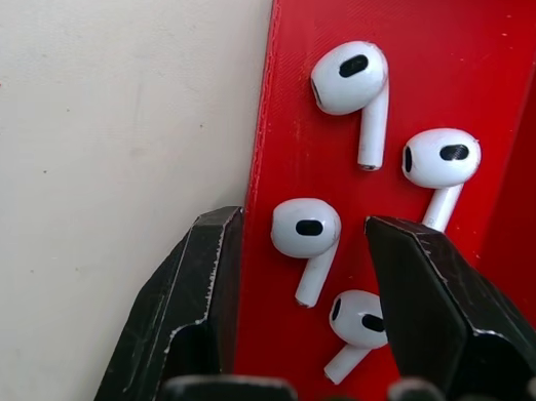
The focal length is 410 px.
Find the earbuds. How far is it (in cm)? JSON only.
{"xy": [305, 231], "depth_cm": 9.8}
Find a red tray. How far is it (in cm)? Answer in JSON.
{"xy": [435, 45], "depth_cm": 10.2}
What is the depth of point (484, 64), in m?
0.105
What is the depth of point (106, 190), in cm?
10.4
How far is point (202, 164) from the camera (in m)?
0.105
